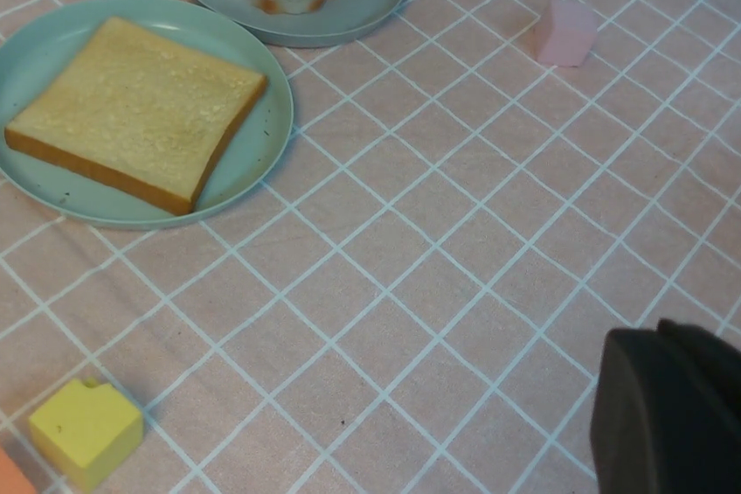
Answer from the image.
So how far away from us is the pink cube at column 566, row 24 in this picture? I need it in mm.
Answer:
583 mm.
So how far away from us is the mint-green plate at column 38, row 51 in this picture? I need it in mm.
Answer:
516 mm.
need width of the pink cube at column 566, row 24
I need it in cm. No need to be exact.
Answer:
5 cm.
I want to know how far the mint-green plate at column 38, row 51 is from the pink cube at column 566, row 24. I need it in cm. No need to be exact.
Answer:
37 cm.
